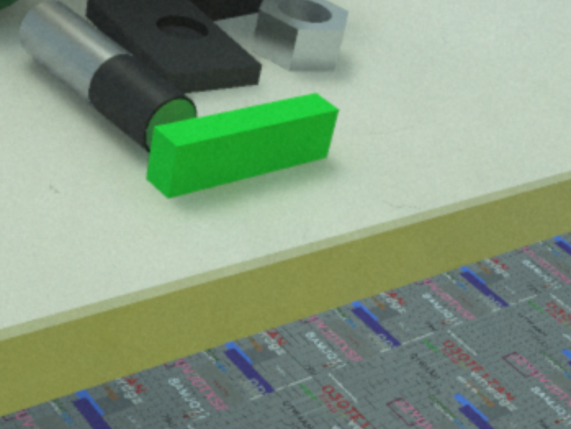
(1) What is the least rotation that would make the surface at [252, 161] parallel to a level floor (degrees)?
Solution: 90
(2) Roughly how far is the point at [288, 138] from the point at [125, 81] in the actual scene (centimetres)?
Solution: 5
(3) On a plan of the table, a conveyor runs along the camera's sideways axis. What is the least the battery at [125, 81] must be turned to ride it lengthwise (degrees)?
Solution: 48
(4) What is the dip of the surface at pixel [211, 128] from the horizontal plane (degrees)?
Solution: 1
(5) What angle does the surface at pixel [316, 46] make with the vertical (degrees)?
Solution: 0
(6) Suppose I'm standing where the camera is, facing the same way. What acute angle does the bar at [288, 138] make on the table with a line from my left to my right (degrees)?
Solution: 40
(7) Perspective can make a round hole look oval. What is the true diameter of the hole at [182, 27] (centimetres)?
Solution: 2
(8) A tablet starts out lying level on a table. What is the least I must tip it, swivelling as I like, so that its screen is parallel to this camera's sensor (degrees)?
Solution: 58
